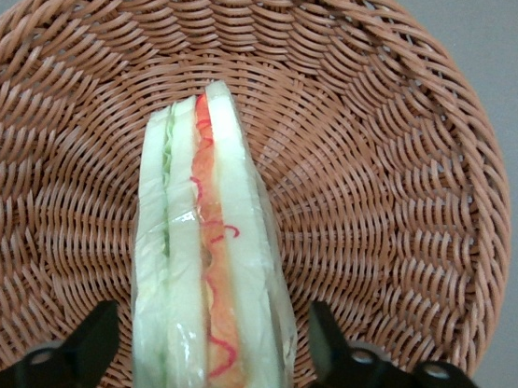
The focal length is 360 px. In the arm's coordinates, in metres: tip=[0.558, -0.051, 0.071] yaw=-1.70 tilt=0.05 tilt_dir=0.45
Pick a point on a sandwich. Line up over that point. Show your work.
Sandwich: at (208, 265)
Going straight down, the gripper lands at: (216, 310)
Offset right in the picture ≈ 0.001 m
Offset up in the picture ≈ 0.031 m
Picture right, in the arm's axes = (cos(yaw), sin(yaw)) = (cos(-1.70), sin(-1.70)) = (-0.129, -0.992)
Picture up, in the arm's axes = (-sin(yaw), cos(yaw)) = (0.992, -0.129)
Move = offset right * picture right + offset up * picture up = 0.001 * (-0.129, -0.992) + 0.031 * (0.992, -0.129) = (0.031, -0.005) m
Goal = tip + move = (0.558, -0.051) + (0.031, -0.005) = (0.589, -0.056) m
Distance to move = sqrt(0.031^2 + (-0.005)^2) = 0.031 m
Lined up to begin with (within 0.02 m)? 0.031 >= 0.02, so no
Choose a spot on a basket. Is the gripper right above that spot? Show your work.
Basket: at (390, 106)
Going straight down, the gripper lands at: (216, 310)
Offset right in the picture ≈ 0.087 m
Offset up in the picture ≈ 0.093 m
Picture right, in the arm's axes = (cos(yaw), sin(yaw)) = (cos(-1.70), sin(-1.70)) = (-0.129, -0.992)
Picture up, in the arm's axes = (-sin(yaw), cos(yaw)) = (0.992, -0.129)
Move = offset right * picture right + offset up * picture up = 0.087 * (-0.129, -0.992) + 0.093 * (0.992, -0.129) = (0.081, -0.098) m
Goal = tip + move = (0.558, -0.051) + (0.081, -0.098) = (0.639, -0.149) m
Distance to move = sqrt(0.081^2 + (-0.098)^2) = 0.127 m
Lined up (within 0.02 m)? 0.127 >= 0.02, so no
